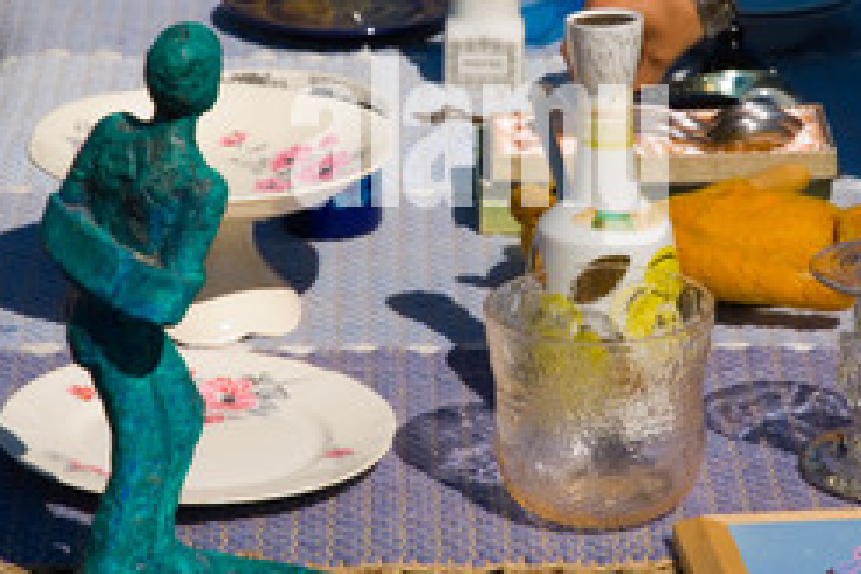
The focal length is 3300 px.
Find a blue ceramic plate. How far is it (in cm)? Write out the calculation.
Pixel: (337, 1)
Edge pixels: (222, 1), (446, 1)
Size in pixels = 446 - 222 = 224 px
Actual size ≈ 16.6 cm
Depth = focal length * actual size / size in pixels = 3300 * 16.6 / 224 = 244.6 cm
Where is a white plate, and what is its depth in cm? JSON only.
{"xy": [239, 435], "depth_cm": 178.7}
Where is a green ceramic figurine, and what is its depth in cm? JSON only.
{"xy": [159, 421], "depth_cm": 159.8}
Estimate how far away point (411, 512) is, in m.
1.747
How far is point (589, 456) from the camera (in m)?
1.723
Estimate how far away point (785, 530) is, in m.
1.700
